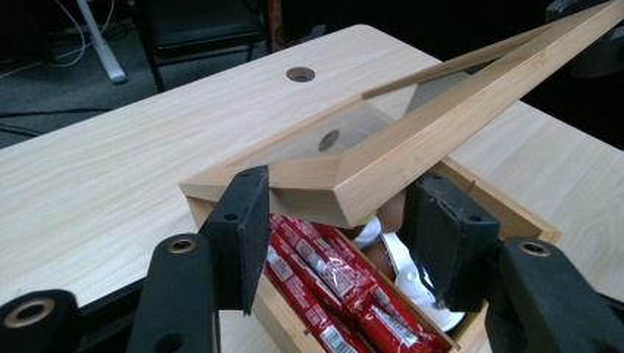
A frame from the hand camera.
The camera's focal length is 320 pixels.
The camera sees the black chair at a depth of 1.054 m.
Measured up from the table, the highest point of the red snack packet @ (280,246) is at 0.078 m.
